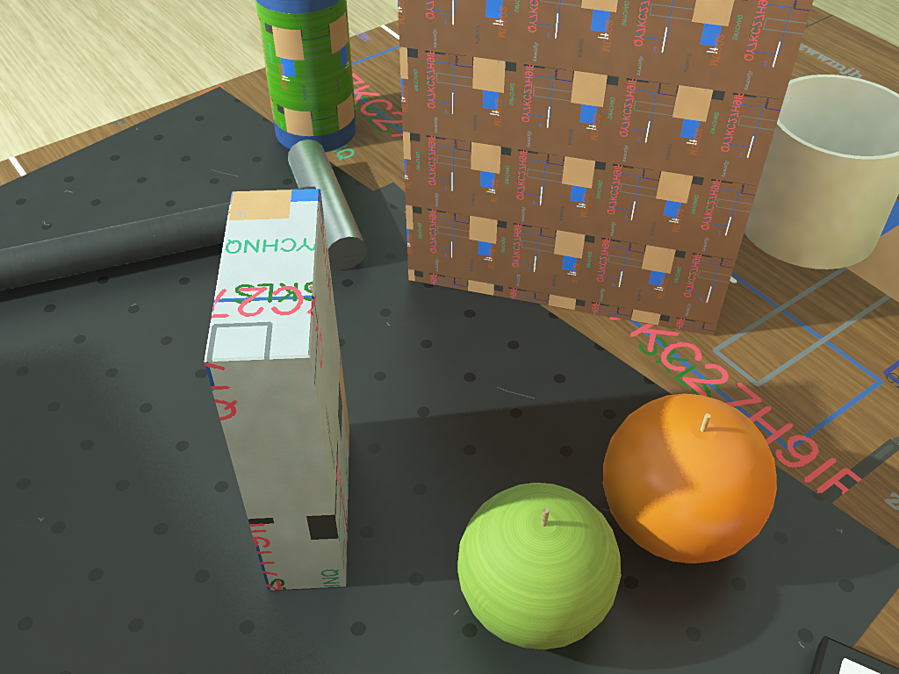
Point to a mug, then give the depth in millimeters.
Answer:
[823, 186], 568 millimeters

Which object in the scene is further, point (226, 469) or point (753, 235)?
point (753, 235)

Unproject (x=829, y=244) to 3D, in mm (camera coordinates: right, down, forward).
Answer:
(239, -58, 597)

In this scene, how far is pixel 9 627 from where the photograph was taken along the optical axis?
441 mm

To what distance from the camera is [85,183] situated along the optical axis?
2.201ft

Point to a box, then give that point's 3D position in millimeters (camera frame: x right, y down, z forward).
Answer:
(283, 385), at (-61, 18, 346)

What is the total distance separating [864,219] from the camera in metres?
0.584

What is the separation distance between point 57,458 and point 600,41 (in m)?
0.354

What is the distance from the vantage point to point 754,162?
1.572ft

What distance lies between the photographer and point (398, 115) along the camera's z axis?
0.731m

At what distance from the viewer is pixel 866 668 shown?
0.411 m

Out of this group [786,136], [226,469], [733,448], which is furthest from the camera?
[786,136]

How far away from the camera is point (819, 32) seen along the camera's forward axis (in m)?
0.819

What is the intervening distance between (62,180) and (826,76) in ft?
1.723

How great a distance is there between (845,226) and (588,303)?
6.58 inches

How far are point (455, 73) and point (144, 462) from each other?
0.861 feet

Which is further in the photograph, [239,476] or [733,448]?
[733,448]

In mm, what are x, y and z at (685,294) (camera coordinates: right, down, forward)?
(138, -25, 552)

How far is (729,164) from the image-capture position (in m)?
0.484
